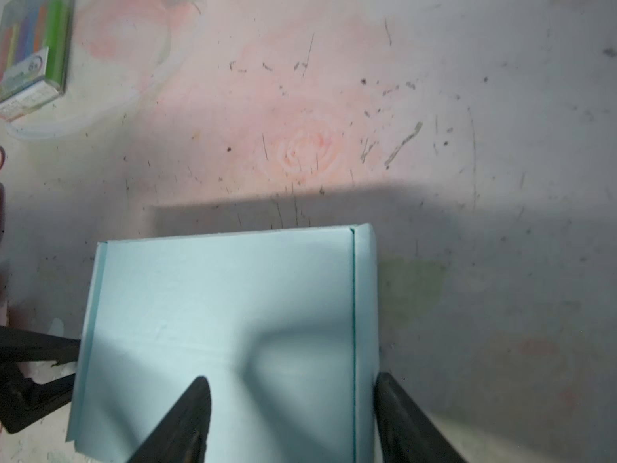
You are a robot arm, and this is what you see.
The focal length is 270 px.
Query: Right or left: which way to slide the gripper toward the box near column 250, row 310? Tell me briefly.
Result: I'm going with left.
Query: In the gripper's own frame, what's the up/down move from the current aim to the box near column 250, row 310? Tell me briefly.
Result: 0.5 inches up in the wrist view.
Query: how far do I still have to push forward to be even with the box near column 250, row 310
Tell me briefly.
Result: 1.0 inches or so.
